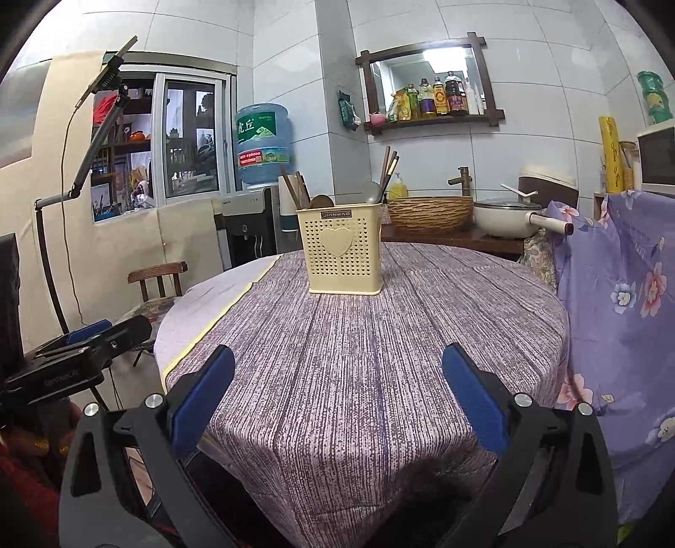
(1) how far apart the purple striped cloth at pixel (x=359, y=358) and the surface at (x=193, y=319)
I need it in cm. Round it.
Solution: Around 30 cm.
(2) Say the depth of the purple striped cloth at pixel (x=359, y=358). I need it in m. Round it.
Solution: Around 0.27 m.
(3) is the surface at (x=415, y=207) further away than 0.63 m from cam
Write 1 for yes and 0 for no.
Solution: 1
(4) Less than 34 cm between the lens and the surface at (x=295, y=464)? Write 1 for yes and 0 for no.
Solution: 1
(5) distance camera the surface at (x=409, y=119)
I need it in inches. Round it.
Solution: Around 44 in.
